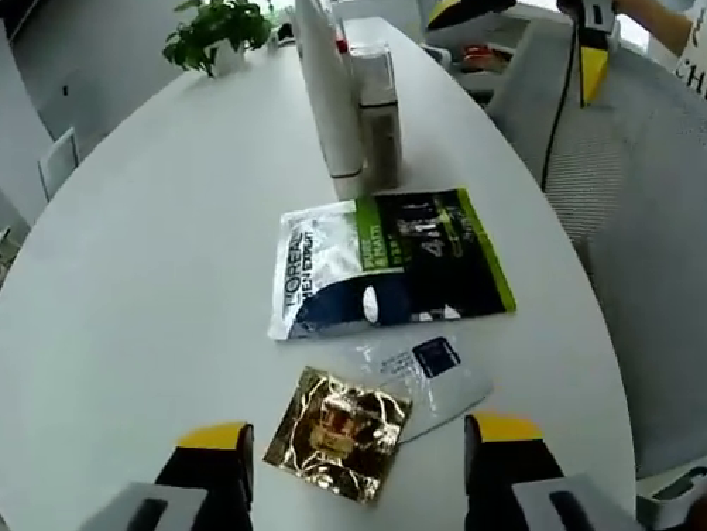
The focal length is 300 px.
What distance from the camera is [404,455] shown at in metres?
0.130

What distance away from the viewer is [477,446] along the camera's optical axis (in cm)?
7.7

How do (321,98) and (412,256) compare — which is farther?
(412,256)

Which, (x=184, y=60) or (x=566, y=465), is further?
(x=184, y=60)

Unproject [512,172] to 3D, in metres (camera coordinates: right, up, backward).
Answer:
(0.154, 0.092, -0.251)

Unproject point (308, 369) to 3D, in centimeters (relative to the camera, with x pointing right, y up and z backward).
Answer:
(-2.7, -6.0, -16.6)

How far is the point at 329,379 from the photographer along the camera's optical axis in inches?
6.32

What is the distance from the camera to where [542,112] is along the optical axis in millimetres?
249

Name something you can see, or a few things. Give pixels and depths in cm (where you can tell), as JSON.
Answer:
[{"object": "small white sachet", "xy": [428, 376], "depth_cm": 15.3}, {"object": "tube", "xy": [322, 79], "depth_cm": 15.7}, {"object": "gold sachet", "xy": [339, 432], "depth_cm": 14.0}, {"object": "potted plant", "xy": [216, 30]}]

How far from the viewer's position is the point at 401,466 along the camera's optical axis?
4.96 inches

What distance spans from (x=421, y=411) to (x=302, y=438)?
0.066 m

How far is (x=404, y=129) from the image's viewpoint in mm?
320

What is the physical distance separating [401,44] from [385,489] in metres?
0.909

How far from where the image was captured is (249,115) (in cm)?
43.5

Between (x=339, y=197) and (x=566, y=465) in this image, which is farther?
(x=339, y=197)

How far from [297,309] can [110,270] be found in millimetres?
254

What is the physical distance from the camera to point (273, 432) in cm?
14.5

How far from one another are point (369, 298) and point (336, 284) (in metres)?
0.025
